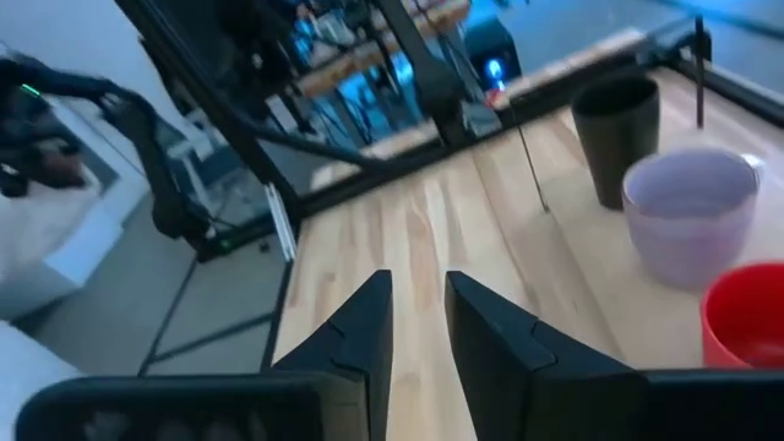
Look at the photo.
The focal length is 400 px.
Alignment to the red mug at (741, 306), two components please: lateral and vertical. I need it in metres. Digits only. Use signs: + is left and up.
[-0.232, -0.097]
Please say whether the pale purple cup at (690, 188) lies to the right of the robot's hand.
Yes.
At what distance from the camera does the red mug at (741, 306) appear? I need it in metres. Digits only.
0.273
